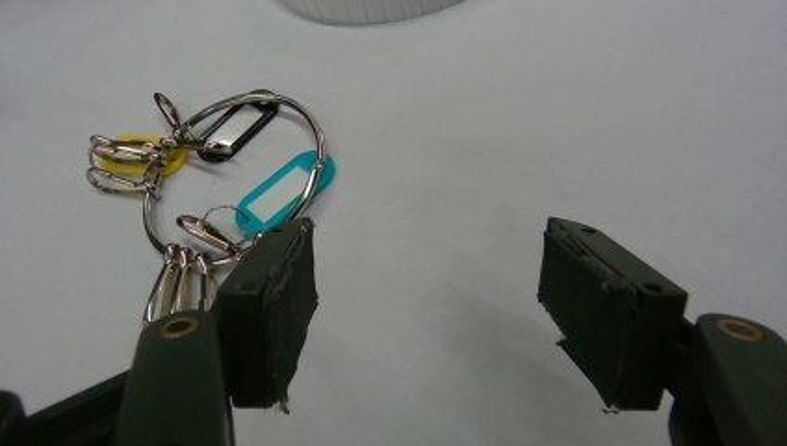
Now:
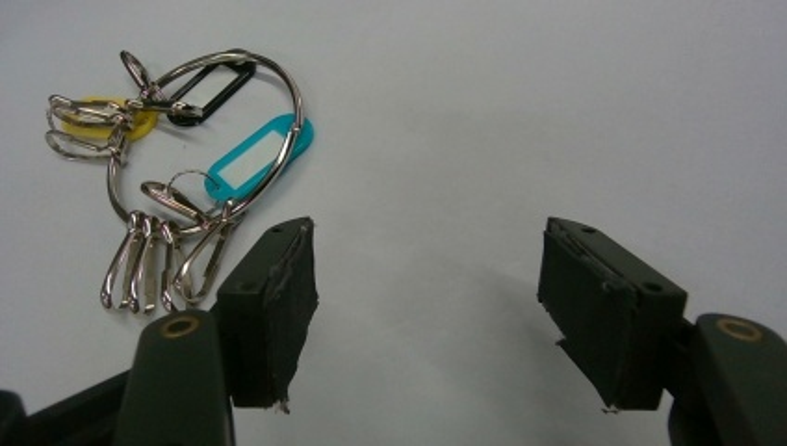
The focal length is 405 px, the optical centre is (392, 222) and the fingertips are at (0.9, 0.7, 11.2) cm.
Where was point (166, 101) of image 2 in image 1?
[197, 140]
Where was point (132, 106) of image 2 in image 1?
[166, 145]
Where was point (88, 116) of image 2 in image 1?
[124, 153]
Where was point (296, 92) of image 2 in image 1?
[318, 130]
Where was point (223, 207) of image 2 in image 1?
[253, 239]
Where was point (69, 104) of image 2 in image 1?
[108, 143]
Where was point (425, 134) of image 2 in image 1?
[440, 166]
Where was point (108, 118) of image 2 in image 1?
[144, 155]
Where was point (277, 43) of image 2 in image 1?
[299, 84]
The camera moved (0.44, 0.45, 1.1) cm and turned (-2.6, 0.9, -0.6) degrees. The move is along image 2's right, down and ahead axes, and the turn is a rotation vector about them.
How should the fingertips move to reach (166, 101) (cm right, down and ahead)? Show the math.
Same point in image 1: (197, 140)
Lens distortion: small
With the camera's turn undone = (197, 140) rotated by (2.6, -0.9, 0.6) degrees = (188, 118)
Disparity in x = 188 - 166 = 22 px
Pixels from centre = 188 - 392 = -204 px
Depth = (focal length · move right - pixels from centre · move ahead) / disparity = (405 · 0.44 - (-204) · 1.1) / 22 = (178.2 - (-224.4)) / 22 = 402.6 / 22 = 18.3 cm
Right of the camera = (x - centre x) · depth / focal length = (166 - 392) · 18.3 / 405 = -10.2 cm
Down from the camera = (y - centre y) · depth / focal length = (101 - 222) · 18.3 / 405 = -5.5 cm
From the fingertips = (right, down, depth) - fingertips = (-10.2, -5.5, 18.3) - (0.9, 0.7, 11.2) = (-11.1, -6.2, 7.1) cm
Between the fingers? no
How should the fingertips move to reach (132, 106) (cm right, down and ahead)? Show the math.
Same point in image 1: (166, 145)
Lens distortion: small
With the camera's turn undone = (166, 145) rotated by (2.6, -0.9, 0.6) degrees = (156, 123)
Disparity in x = 156 - 132 = 24 px
Pixels from centre = 156 - 392 = -236 px
Depth = (focal length · move right - pixels from centre · move ahead) / disparity = (405 · 0.44 - (-236) · 1.1) / 24 = (178.2 - (-259.6)) / 24 = 437.8 / 24 = 18.2 cm
Right of the camera = (x - centre x) · depth / focal length = (132 - 392) · 18.2 / 405 = -11.7 cm
Down from the camera = (y - centre y) · depth / focal length = (106 - 222) · 18.2 / 405 = -5.2 cm
From the fingertips = (right, down, depth) - fingertips = (-11.7, -5.2, 18.2) - (0.9, 0.7, 11.2) = (-12.6, -5.9, 7.0) cm
Between the fingers? no
